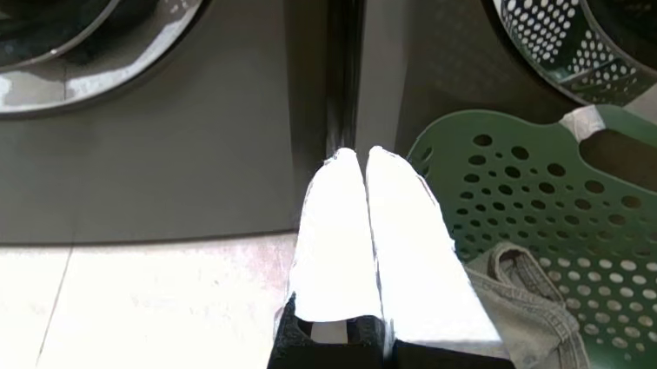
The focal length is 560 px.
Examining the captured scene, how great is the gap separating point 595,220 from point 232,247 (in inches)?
18.97

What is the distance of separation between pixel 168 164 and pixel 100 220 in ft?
0.538

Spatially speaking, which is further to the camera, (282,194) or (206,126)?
(282,194)

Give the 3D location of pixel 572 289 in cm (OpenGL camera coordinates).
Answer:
(29.3, -12.6, -69.3)

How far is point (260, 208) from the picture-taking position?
30.73 inches

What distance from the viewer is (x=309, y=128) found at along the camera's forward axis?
2.211 feet

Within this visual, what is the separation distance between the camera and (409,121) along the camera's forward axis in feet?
2.057

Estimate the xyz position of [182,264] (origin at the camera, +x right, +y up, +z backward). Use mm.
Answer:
(-211, -114, -815)

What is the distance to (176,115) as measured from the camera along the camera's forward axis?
2.028 ft

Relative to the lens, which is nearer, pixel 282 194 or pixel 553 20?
pixel 553 20

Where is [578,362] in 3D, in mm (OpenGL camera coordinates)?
(279, -199, -641)

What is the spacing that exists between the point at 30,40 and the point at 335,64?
0.298m

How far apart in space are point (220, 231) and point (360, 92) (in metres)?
0.321

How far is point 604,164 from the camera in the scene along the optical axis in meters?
0.573

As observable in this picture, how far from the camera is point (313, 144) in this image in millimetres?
700

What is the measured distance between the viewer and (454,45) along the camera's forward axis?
0.535 meters

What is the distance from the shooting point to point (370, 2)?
1.712 ft

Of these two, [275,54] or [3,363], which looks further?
[3,363]

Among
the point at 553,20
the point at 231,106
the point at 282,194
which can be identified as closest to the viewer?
the point at 553,20

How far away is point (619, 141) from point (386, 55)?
0.787 feet

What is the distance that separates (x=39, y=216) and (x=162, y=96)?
0.299 meters

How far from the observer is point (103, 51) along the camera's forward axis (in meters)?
0.529

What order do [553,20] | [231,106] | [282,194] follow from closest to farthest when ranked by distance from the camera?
[553,20], [231,106], [282,194]
